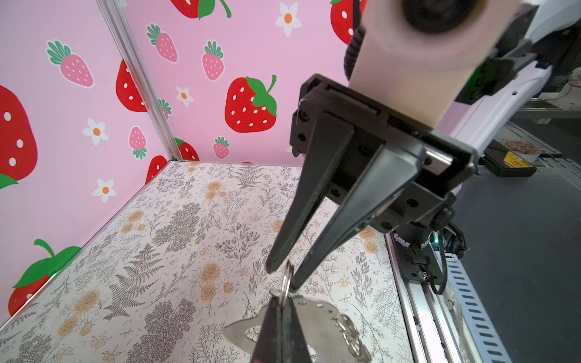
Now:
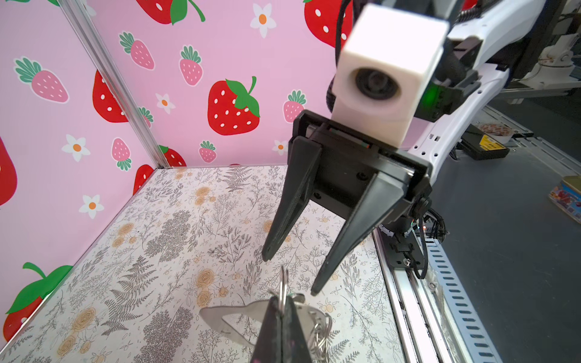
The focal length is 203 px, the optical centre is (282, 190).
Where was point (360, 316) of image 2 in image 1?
[370, 328]
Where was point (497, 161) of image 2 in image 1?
[522, 179]
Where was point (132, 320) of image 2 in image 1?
[134, 307]
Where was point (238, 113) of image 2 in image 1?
[255, 111]
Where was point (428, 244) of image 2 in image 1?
[447, 259]
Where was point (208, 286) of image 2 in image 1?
[213, 280]
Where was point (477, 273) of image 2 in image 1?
[500, 295]
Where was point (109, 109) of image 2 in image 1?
[130, 98]
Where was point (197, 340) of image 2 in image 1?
[198, 334]
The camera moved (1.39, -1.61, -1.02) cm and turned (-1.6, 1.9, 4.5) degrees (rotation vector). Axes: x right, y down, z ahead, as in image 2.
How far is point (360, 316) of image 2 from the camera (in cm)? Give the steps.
Match in image 1: (370, 328)
Lens distortion: small, but non-square pixels can throw off triangulation
Depth ~ 35.9 cm
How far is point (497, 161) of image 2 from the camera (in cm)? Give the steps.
Match in image 1: (522, 179)
Lens distortion: small
With the camera's turn undone = (522, 179) rotated by (1.6, -1.9, -4.5) degrees = (505, 156)
Shift in x = 505 - 497 = 8 px, too small to triangulate
Depth ~ 59.7 cm
